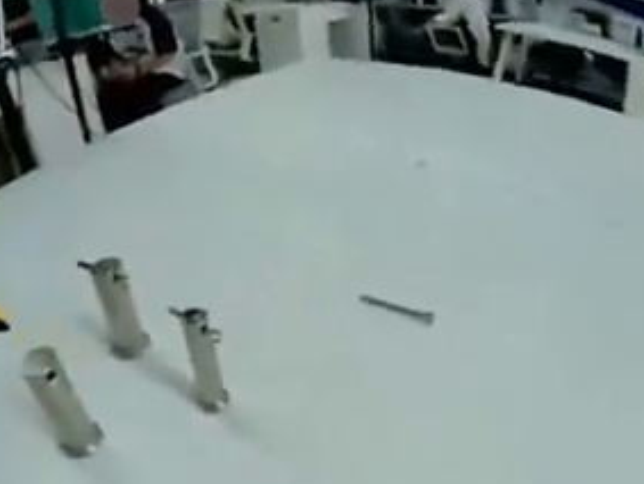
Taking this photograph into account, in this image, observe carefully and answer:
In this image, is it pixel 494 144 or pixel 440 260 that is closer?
pixel 440 260

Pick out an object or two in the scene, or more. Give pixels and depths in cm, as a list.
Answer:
- loose cotter pin [394,307]: 32.3 cm

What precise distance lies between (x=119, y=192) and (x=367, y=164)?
0.279 metres

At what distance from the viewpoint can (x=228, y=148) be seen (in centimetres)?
60.7

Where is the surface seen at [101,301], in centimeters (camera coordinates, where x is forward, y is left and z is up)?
(26.1, 12.8, -3.3)

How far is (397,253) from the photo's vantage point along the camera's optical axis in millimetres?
383

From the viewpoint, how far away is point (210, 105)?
0.812 meters

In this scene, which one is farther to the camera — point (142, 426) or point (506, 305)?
point (506, 305)

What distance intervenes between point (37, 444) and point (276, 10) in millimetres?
3547

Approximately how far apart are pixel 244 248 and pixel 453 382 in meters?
0.202

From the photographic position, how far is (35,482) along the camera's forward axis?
0.196 m

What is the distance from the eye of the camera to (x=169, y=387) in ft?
0.853

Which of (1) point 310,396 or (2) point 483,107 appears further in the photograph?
(2) point 483,107

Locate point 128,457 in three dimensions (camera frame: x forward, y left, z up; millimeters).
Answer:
(216, 97, -111)

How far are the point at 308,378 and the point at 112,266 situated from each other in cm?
13.0

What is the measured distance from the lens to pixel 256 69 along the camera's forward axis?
11.791ft

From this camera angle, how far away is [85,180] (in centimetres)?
55.0

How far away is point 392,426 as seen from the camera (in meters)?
0.240
